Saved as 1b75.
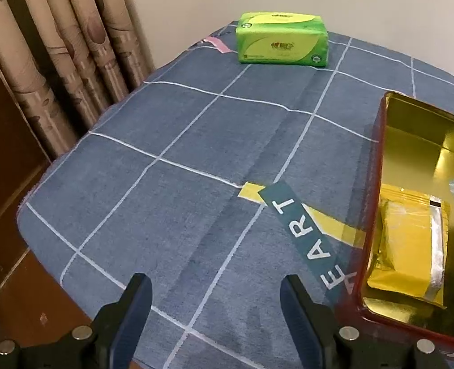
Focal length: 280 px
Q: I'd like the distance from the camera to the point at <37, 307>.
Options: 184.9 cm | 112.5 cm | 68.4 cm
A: 68.4 cm
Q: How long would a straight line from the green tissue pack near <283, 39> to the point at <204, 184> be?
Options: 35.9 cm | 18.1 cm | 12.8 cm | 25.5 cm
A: 25.5 cm
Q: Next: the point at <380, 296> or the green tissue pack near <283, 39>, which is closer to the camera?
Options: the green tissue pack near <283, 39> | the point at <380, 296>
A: the point at <380, 296>
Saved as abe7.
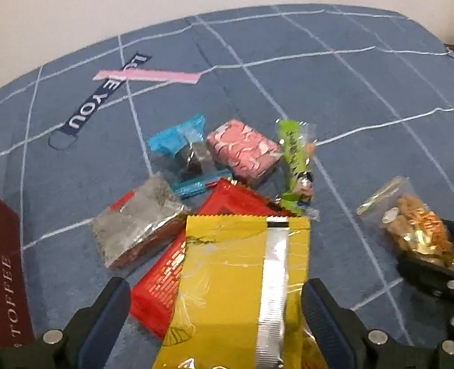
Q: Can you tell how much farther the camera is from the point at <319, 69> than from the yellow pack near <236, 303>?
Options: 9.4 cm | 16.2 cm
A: 16.2 cm
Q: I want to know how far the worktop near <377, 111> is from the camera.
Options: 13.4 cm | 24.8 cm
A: 24.8 cm
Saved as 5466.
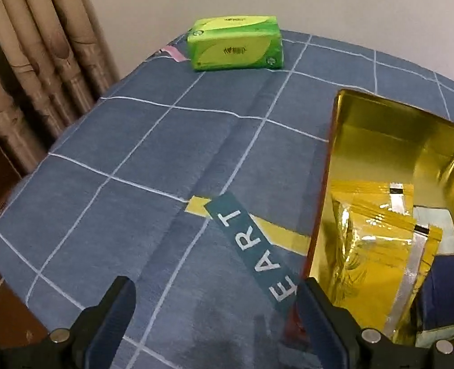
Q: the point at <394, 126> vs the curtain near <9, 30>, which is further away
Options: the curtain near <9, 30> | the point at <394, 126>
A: the curtain near <9, 30>
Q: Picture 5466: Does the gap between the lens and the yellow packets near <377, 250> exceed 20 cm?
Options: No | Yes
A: No
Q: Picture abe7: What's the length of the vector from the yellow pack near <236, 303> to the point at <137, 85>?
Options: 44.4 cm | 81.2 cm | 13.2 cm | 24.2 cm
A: 24.2 cm
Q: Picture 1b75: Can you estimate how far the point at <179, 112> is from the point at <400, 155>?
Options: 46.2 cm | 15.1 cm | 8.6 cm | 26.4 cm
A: 26.4 cm
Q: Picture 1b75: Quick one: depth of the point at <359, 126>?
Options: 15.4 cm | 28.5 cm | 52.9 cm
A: 28.5 cm
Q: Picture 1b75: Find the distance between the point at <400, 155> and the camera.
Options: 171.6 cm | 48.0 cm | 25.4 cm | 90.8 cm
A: 25.4 cm
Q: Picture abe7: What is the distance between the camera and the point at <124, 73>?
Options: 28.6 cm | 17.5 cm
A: 28.6 cm
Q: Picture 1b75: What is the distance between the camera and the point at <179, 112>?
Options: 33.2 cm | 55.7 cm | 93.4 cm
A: 33.2 cm
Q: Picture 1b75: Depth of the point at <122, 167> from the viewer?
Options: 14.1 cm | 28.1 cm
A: 28.1 cm
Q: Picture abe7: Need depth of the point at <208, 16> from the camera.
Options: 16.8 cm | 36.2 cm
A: 36.2 cm
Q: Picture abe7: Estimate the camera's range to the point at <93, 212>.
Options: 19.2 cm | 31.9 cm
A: 19.2 cm
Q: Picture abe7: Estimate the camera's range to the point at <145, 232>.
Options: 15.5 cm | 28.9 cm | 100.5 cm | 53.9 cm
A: 15.5 cm
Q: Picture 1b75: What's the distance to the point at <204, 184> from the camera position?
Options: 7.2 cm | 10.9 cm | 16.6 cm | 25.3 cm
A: 25.3 cm
